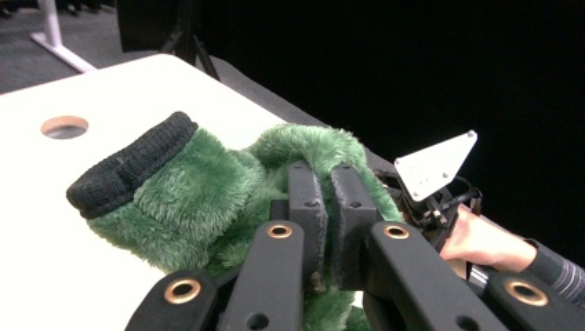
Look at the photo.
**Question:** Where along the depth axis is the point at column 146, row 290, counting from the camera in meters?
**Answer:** 0.259 meters

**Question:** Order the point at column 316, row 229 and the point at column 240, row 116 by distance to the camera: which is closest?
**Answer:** the point at column 316, row 229

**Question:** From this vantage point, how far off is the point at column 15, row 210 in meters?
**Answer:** 0.271 meters

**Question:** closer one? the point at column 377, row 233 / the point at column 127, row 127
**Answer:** the point at column 377, row 233

